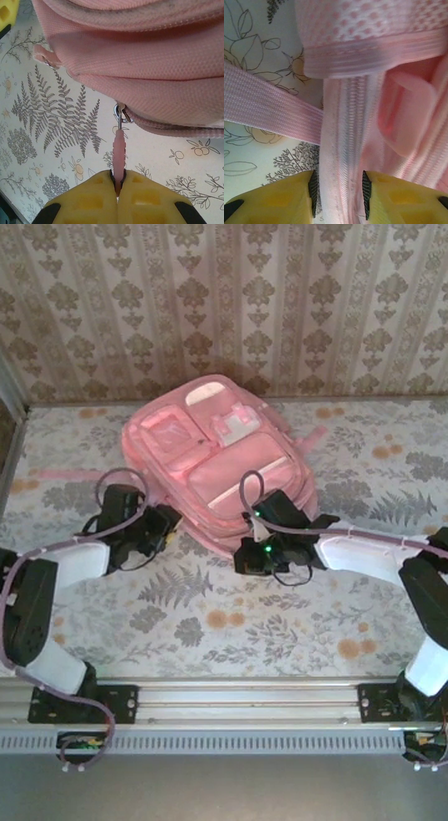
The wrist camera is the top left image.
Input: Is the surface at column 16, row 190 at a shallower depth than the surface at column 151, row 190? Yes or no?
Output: No.
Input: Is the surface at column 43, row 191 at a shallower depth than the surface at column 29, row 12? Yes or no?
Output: No.
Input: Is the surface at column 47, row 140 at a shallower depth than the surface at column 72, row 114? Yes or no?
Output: No.
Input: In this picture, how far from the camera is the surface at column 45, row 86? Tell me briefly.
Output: I'd estimate 198 mm.
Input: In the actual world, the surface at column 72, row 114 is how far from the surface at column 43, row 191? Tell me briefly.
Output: About 124 mm apart.
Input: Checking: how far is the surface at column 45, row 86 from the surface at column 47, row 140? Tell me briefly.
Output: About 61 mm.
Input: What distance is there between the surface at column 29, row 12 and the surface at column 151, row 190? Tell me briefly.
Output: Somewhere around 215 mm.
